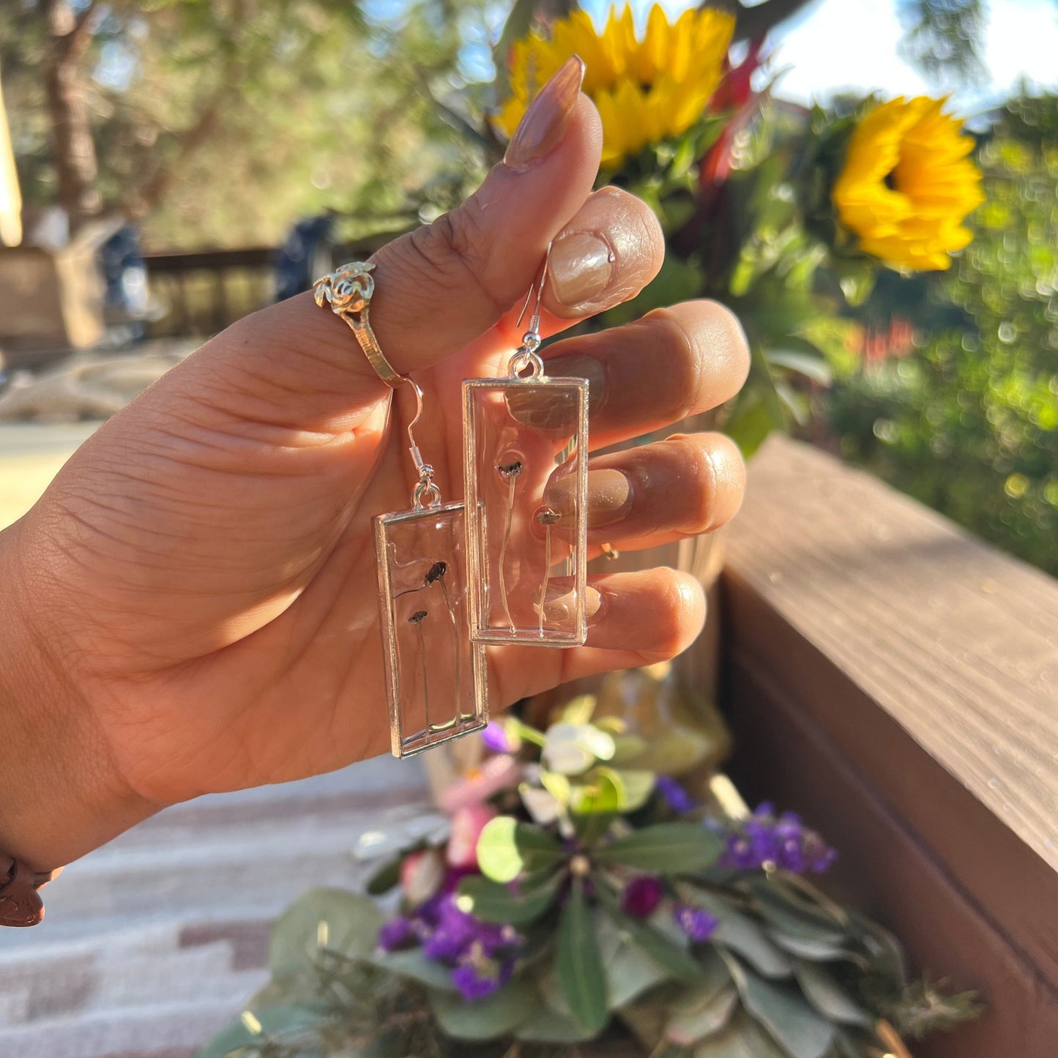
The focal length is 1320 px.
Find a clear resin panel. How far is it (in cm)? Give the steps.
Position in the image: (527, 508)
Edge pixels: (523, 379), (531, 643)
Apparent size = sqrt((531 - 523)^2 + (643 - 379)^2) = 264 px
True size: about 4.5 cm
Distance from the camera = focal length * true size / apparent size = 1320 * 4.5 / 264 = 22.5 cm
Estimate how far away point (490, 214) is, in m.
0.192
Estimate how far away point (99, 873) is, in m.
0.339
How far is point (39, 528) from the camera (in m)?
0.233
